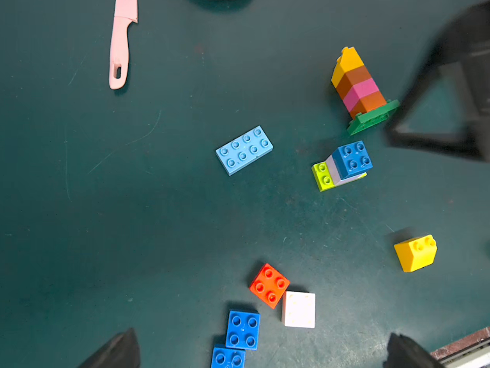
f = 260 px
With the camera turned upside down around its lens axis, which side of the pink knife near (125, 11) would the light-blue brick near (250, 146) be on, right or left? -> left
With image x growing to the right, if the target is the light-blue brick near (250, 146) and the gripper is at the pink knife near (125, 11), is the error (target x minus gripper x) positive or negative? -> positive
